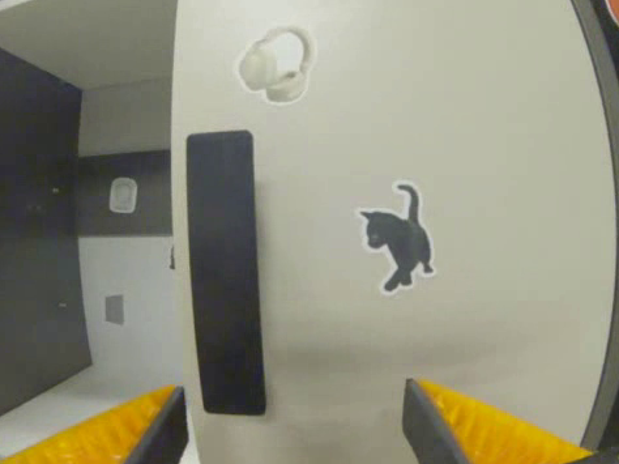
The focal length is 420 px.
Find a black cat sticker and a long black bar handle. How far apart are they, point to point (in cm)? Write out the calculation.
Black cat sticker: at (395, 234), depth ≈ 20.1 cm
Long black bar handle: at (220, 149), depth ≈ 17.5 cm
Difference across the image ≈ 9.3 cm
Depth difference = 20.1 - 17.5 = 2.6 cm
Distance = √(difference across the image² + depth difference²) = √(9.3² + 2.6²) = 9.7 cm
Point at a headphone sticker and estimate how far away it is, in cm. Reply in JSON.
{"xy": [272, 67], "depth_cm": 20.8}
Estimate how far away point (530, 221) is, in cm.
19.4
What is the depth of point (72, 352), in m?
0.45
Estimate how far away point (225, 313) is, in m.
0.17
